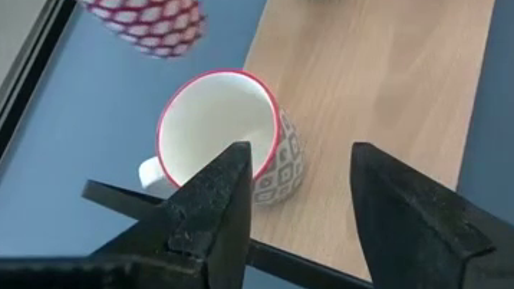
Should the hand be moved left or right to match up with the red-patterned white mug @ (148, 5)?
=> Left.
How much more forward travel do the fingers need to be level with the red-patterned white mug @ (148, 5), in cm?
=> 24.4 cm.
